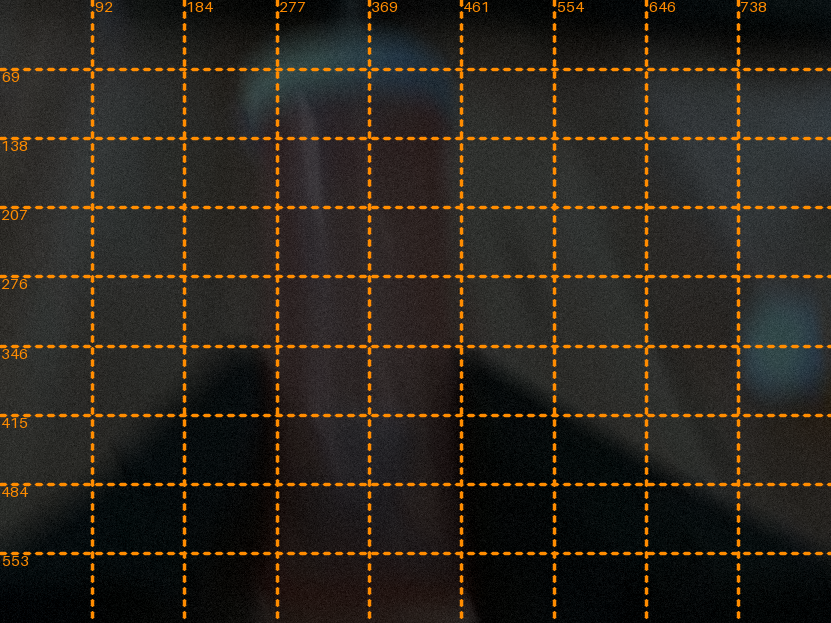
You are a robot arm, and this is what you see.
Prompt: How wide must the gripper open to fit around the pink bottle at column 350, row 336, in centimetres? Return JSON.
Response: {"result_cm": 2.1}

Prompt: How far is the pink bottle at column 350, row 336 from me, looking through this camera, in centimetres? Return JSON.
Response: {"result_cm": 9.6}

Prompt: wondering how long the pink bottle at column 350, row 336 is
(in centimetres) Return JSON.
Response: {"result_cm": 6.6}

